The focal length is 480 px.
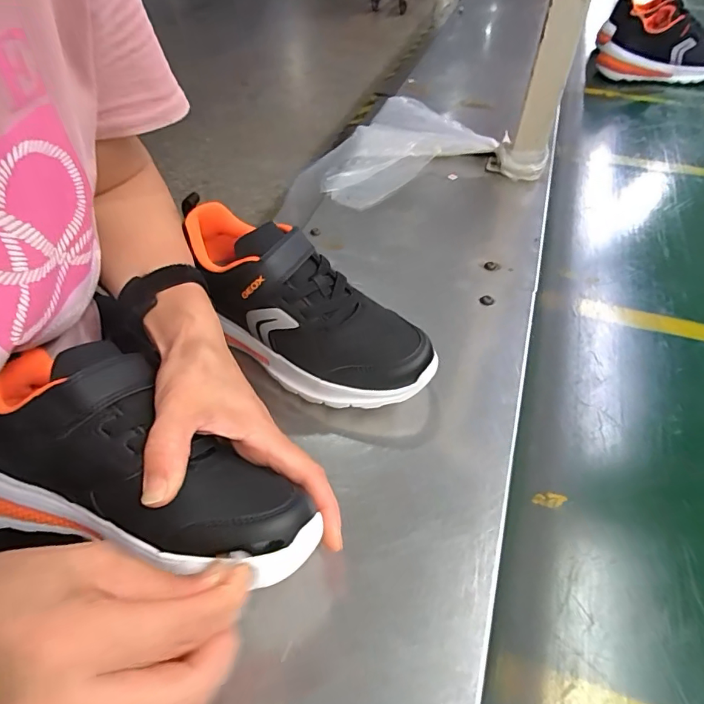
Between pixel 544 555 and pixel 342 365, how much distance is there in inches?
7.89

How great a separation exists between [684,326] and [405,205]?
34.1 centimetres

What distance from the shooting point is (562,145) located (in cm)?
77.9

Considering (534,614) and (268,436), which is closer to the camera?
(268,436)

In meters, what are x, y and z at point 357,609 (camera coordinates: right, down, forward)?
(0.004, 0.157, 0.291)

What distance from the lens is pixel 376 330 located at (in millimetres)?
378

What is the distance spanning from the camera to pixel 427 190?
2.087 ft

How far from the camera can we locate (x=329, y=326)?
0.367m

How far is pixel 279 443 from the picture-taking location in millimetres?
285

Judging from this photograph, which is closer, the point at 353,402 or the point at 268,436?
the point at 268,436

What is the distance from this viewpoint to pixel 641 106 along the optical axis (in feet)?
2.946

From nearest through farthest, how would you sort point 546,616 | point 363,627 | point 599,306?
point 363,627, point 546,616, point 599,306

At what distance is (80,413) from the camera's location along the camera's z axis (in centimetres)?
25.3

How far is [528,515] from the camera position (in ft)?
1.200

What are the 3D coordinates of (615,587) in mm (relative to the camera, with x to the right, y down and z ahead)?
(181, 162, 329)

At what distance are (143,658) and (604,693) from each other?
0.886ft

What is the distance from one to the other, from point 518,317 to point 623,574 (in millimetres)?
234

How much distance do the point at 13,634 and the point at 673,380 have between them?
1.710 ft

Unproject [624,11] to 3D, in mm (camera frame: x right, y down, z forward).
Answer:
(552, -690, 971)

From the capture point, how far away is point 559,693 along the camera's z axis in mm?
288

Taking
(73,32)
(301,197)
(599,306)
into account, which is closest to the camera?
(73,32)

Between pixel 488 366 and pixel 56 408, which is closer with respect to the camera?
pixel 56 408

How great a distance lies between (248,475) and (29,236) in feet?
0.566
